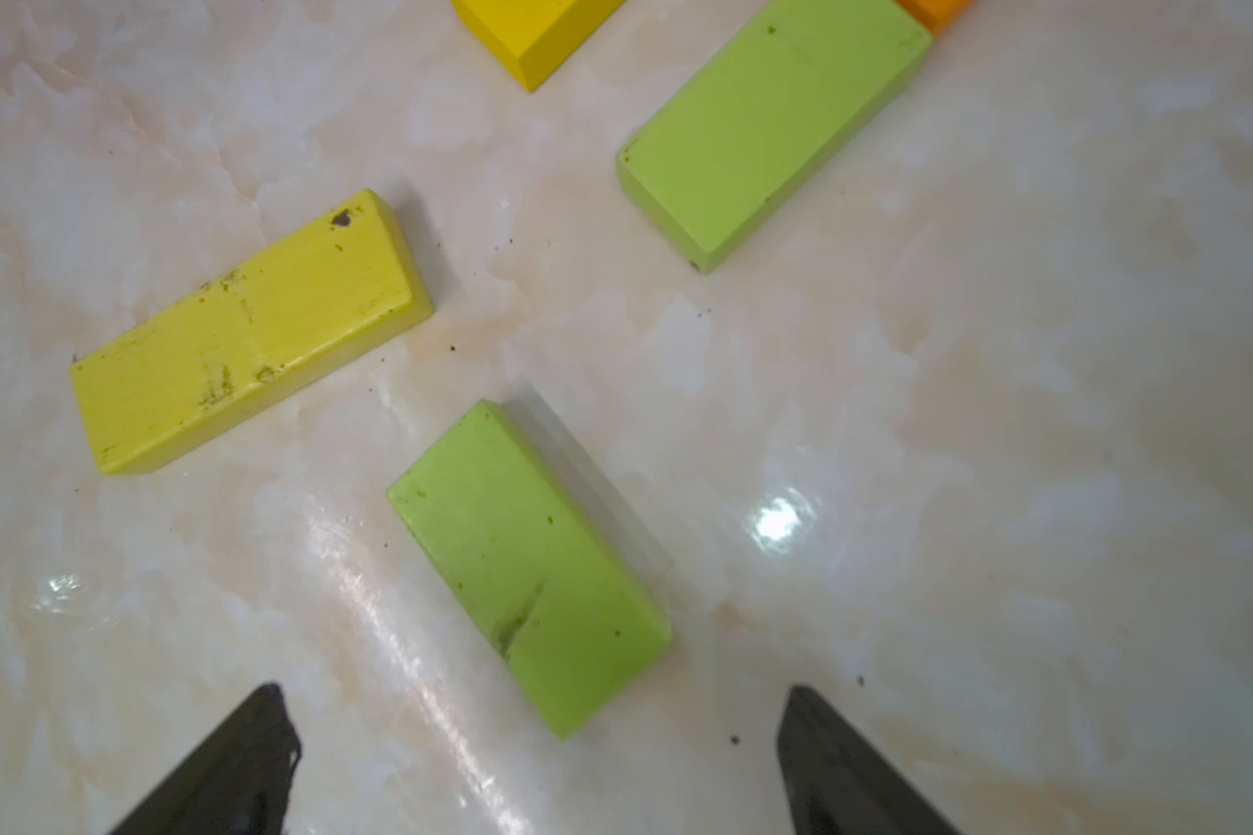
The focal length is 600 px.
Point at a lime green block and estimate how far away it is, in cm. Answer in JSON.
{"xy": [824, 55], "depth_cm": 12.3}
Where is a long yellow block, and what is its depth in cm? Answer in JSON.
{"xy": [327, 292], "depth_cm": 13.9}
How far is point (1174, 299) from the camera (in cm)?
12.0
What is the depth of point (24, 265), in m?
0.17
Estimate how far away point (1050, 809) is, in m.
0.11
